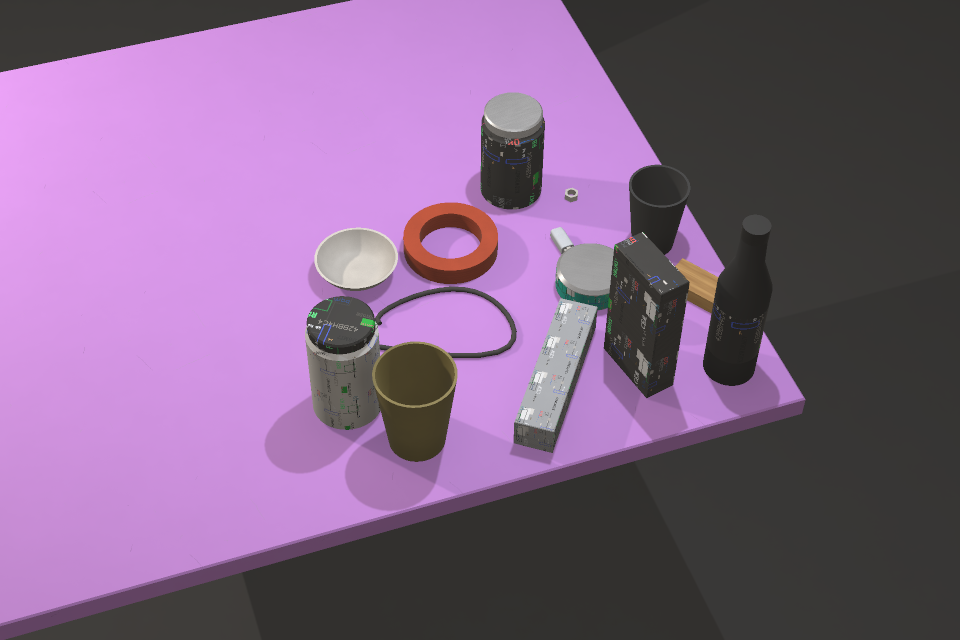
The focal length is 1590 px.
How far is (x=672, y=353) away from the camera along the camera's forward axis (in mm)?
1761

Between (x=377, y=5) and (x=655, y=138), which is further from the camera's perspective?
(x=655, y=138)

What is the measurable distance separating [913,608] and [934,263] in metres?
0.775

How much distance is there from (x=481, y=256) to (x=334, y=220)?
0.664 ft

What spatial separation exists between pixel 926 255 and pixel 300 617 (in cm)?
139.1

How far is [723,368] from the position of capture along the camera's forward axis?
1792mm

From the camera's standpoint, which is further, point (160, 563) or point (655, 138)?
point (655, 138)

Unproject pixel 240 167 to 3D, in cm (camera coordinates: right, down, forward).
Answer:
(-30.8, -19.6, 204.1)

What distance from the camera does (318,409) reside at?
175.3 centimetres

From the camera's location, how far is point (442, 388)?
1726 mm

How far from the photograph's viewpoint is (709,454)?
2.729 metres

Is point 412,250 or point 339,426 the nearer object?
point 339,426

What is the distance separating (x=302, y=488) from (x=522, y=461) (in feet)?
0.790

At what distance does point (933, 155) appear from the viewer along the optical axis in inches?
127.13

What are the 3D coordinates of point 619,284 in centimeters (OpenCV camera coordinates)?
(15.3, -3.9, 174.2)

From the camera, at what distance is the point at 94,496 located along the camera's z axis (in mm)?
1704

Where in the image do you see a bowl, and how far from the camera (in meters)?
(356, 258), 1.932 meters

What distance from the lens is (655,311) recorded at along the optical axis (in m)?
1.692
